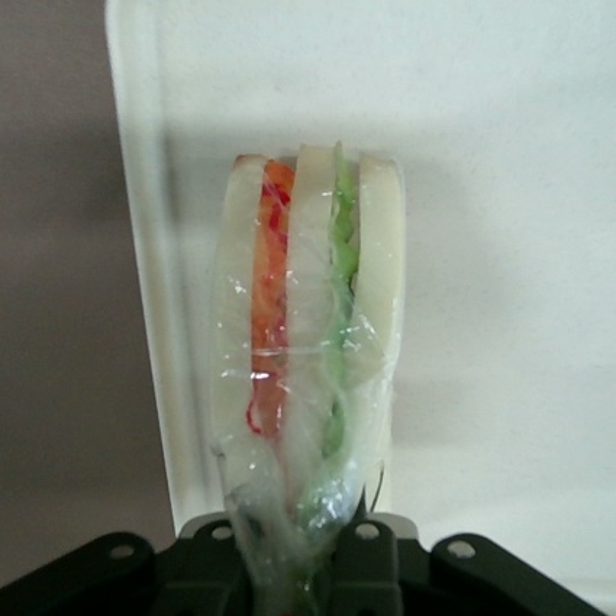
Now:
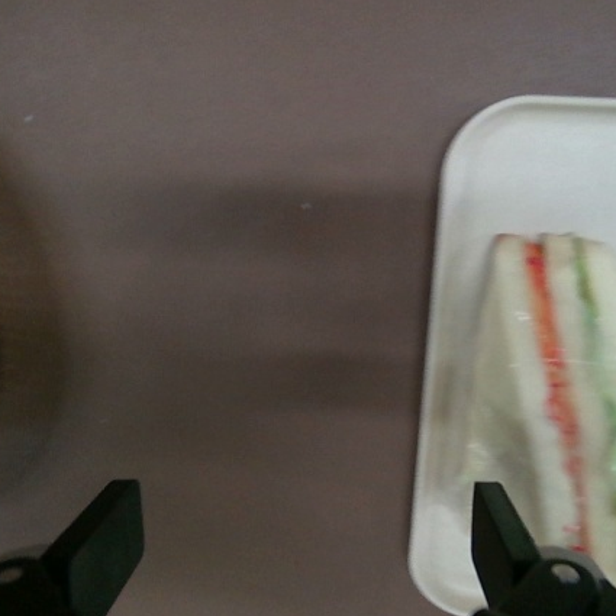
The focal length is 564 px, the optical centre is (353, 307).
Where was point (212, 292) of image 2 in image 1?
out of view
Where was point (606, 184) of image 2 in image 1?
[368, 78]
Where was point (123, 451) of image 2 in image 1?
out of view
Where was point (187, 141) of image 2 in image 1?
out of view
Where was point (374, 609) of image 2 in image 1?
out of view
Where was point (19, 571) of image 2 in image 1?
on the gripper
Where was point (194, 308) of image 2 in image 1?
out of view
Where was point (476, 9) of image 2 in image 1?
out of view
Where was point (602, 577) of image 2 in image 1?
on the gripper
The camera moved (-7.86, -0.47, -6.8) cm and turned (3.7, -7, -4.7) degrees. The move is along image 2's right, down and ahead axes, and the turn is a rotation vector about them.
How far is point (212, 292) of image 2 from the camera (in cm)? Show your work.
Same point in image 1: out of view, so can't triangulate
Depth by eye ≈ 29.2 cm
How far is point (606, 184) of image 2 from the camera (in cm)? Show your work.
Same point in image 1: (368, 78)
Lens distortion: small
With the camera's turn undone = (368, 78) rotated by (-3.7, 7, 4.7) degrees = (453, 122)
Disparity in x = 453 − 606 = -153 px
Pixels from centre = 453 − 353 = 100 px
Depth = (focal length × move right − pixels from centre × move ahead) ÷ disparity = (564 × (-7.86) − 100 × (-6.8)) ÷ (-153) = (-4433.04 − (-680)) ÷ (-153) = -3753.04 ÷ (-153) = 24.5 cm
